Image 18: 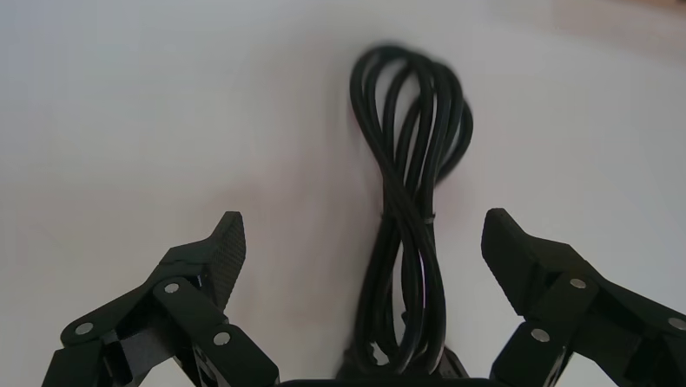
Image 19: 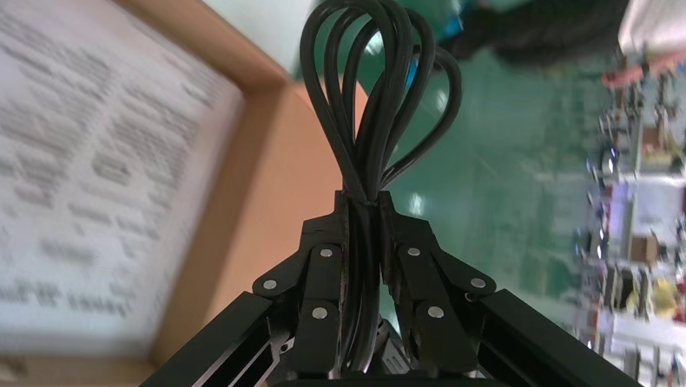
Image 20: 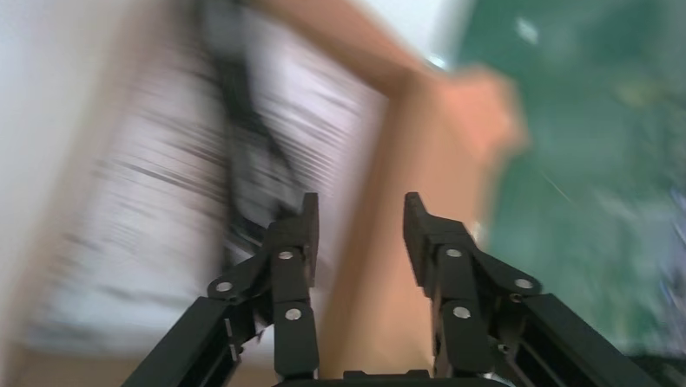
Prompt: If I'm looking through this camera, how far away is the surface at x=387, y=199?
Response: 10.5 in

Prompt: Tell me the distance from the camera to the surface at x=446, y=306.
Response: 3.7 in

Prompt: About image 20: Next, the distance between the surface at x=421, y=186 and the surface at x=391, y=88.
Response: 3.1 in

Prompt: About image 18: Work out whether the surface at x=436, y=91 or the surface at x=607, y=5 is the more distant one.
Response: The surface at x=607, y=5

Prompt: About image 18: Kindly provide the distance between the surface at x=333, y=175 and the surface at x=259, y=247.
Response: 2.1 in

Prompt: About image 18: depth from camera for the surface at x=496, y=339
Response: 8.4 in

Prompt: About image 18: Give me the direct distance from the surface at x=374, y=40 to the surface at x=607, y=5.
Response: 6.0 in

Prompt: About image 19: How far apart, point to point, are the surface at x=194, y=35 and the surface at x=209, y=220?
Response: 4.8 in

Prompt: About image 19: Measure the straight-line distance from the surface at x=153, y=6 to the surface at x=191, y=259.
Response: 6.3 in

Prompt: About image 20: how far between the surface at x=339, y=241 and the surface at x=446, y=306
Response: 7.4 in

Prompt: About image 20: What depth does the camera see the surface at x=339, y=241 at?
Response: 11.0 in

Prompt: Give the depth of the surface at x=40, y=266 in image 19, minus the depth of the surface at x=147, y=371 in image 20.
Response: 4.7 in

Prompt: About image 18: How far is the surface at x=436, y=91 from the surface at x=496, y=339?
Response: 5.6 in

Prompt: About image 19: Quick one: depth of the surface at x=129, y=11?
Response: 8.7 in

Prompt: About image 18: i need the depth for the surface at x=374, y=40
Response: 8.0 in

